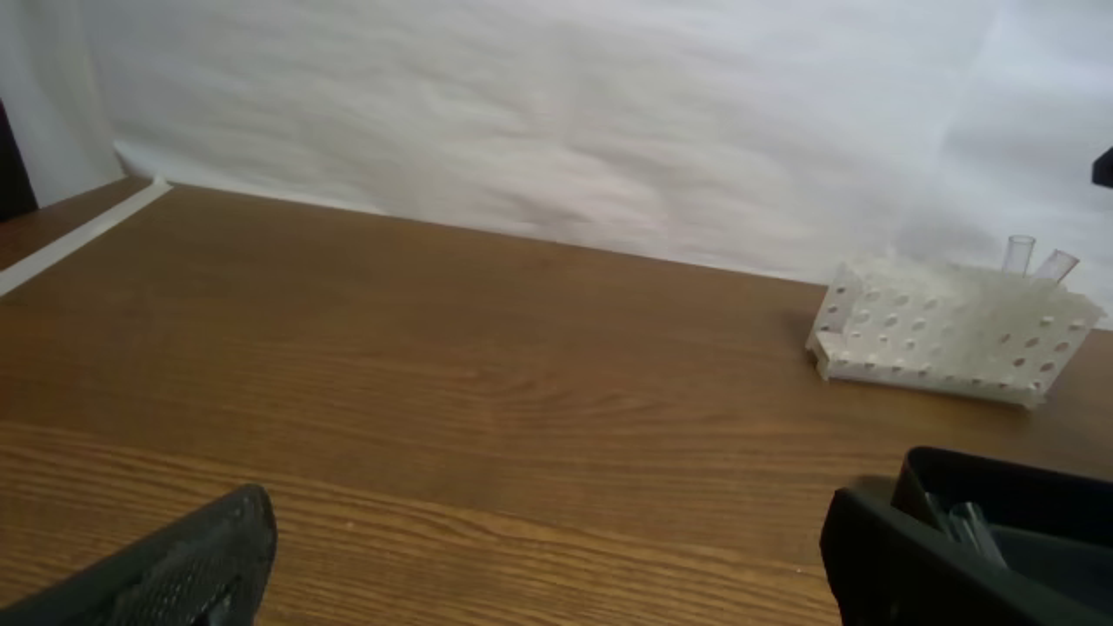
A gripper closing on the white perforated plastic rack needs an opening of about 10.1 cm.
The Euclidean distance from the test tube @ (1018,253) to the white perforated plastic rack @ (952,329) measures 23.8 cm.
